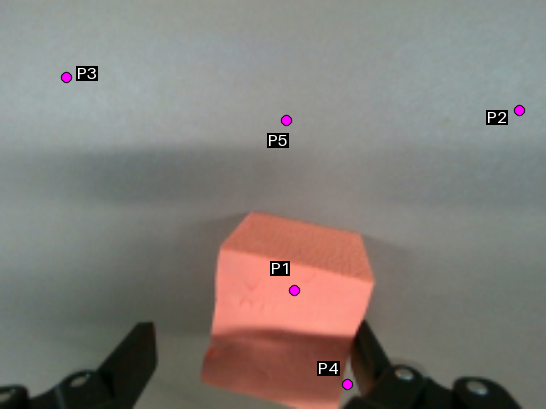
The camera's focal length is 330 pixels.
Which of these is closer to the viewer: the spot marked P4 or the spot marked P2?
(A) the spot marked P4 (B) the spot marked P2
(B) the spot marked P2
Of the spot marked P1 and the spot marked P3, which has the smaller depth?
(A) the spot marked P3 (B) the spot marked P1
(B) the spot marked P1
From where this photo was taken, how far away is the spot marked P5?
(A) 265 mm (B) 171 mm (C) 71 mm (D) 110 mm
(B) 171 mm
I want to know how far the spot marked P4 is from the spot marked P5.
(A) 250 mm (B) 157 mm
(B) 157 mm
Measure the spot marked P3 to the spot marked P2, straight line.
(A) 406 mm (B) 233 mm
(B) 233 mm
